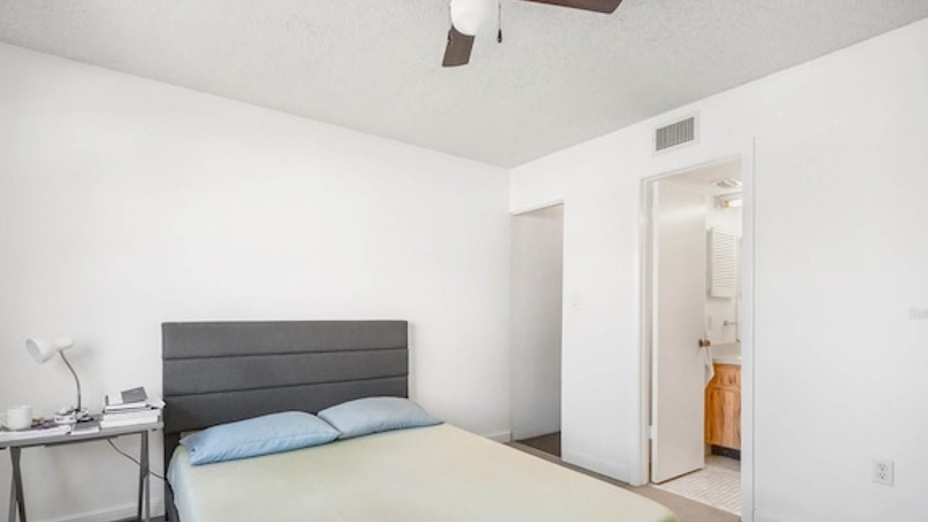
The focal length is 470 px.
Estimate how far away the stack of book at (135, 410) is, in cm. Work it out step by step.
Opposite edges: (102, 410), (163, 404)
Actual size ≈ 32.5 cm
Size in pixels = √((163 − 102)² + (410 − 404)²) = 61 px
Depth = focal length × actual size ÷ size in pixels = 470 × 32.5 ÷ 61 = 250.4 cm
